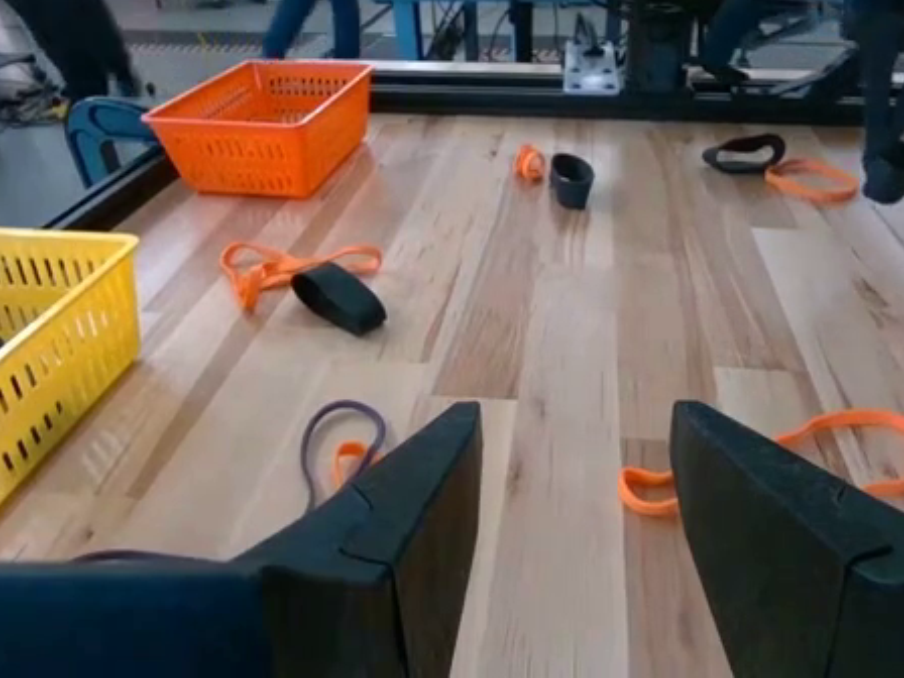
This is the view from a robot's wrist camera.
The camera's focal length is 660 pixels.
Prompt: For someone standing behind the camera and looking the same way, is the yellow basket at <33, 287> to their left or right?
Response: Left

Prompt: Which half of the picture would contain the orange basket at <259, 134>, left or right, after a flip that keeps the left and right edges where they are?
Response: Left

